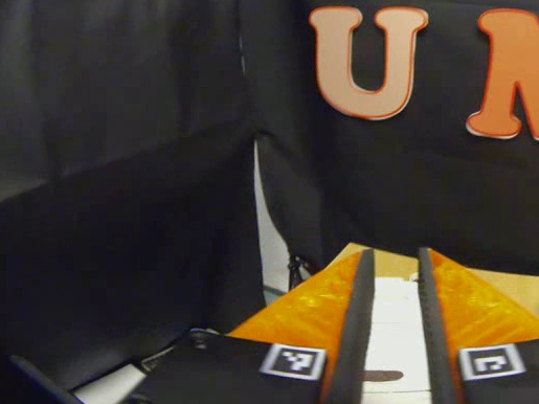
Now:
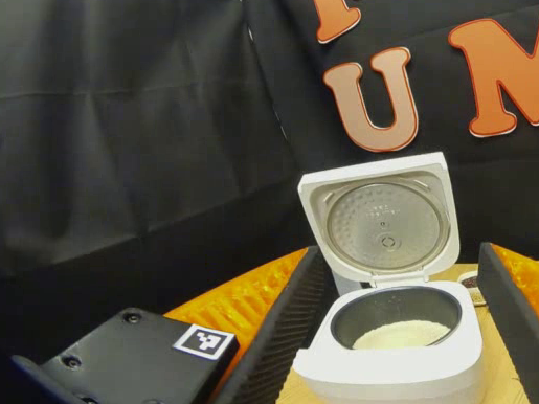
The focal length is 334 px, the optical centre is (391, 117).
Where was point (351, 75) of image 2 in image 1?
[345, 22]
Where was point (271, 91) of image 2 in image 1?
[241, 17]
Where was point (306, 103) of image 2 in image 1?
[277, 36]
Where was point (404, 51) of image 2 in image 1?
[421, 15]
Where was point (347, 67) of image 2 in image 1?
[345, 12]
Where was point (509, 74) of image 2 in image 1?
[530, 79]
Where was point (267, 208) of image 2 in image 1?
[205, 154]
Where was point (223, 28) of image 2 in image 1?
out of view
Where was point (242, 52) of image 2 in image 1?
out of view
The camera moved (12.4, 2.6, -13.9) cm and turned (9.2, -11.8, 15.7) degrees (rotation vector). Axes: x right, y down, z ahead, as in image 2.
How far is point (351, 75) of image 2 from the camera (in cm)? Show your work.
Same point in image 1: (345, 22)
Lens distortion: too large to triangulate
Estimated depth ≈ 101.6 cm
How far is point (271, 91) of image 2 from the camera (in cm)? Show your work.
Same point in image 1: (241, 17)
Lens distortion: too large to triangulate
Estimated depth ≈ 120.4 cm
